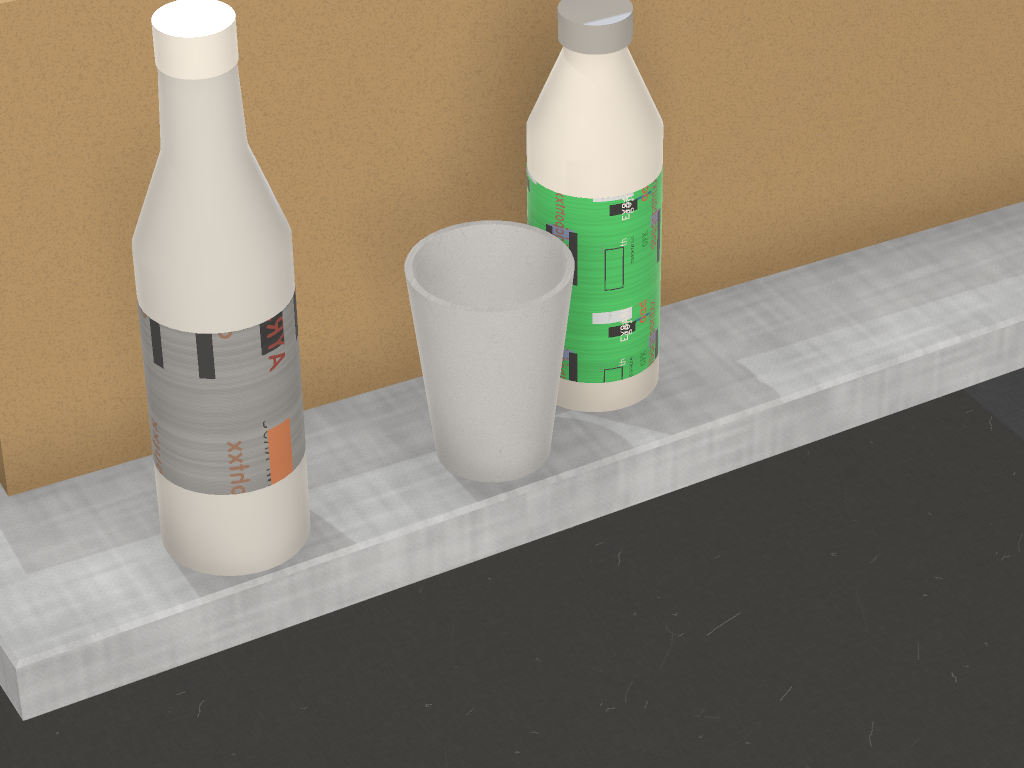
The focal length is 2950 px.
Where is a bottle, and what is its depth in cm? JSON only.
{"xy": [601, 204], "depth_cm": 119.0}
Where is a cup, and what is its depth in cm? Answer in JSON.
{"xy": [491, 349], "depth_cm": 116.2}
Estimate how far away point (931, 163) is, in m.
1.345
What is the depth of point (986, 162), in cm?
136.1
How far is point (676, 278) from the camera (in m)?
1.310
